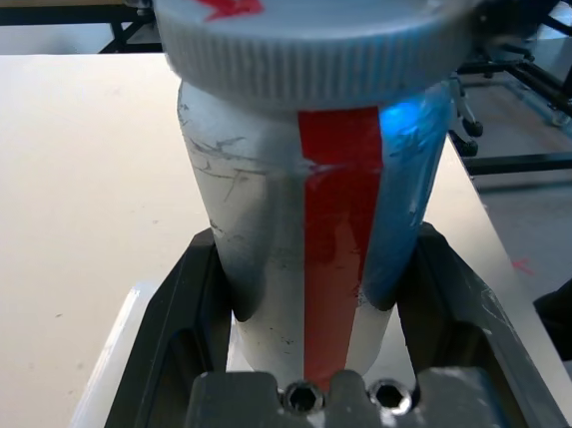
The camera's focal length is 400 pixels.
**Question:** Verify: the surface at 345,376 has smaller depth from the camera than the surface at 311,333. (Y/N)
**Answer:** Y

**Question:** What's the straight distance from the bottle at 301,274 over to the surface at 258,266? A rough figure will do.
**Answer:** 1 centimetre

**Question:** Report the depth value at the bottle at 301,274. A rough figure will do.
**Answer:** 8 centimetres

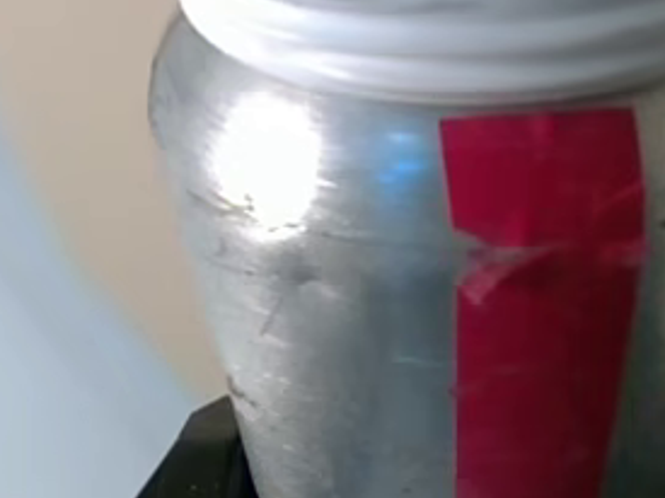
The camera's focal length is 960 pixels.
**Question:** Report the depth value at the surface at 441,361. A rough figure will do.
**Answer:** 7 centimetres

